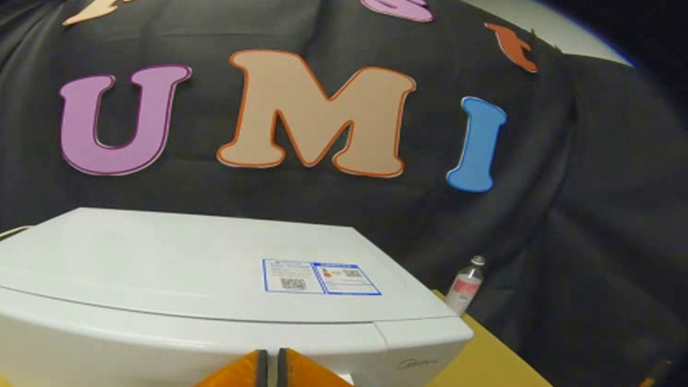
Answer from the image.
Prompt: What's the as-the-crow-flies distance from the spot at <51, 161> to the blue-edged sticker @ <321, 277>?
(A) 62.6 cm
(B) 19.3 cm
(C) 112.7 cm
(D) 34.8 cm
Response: (A) 62.6 cm

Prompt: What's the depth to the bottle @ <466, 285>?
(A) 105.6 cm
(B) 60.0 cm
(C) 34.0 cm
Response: (B) 60.0 cm

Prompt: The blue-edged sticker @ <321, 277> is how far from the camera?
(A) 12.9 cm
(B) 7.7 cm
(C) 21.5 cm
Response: (C) 21.5 cm

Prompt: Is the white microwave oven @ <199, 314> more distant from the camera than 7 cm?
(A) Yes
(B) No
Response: (A) Yes

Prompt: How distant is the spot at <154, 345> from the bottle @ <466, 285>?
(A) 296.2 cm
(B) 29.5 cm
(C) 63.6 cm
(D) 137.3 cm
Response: (C) 63.6 cm

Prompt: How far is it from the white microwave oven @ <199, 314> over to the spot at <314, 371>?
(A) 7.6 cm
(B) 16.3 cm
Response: (A) 7.6 cm

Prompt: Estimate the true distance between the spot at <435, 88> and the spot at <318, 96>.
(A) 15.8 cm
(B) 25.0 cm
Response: (B) 25.0 cm

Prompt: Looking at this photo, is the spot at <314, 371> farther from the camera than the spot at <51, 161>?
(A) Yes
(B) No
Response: (B) No

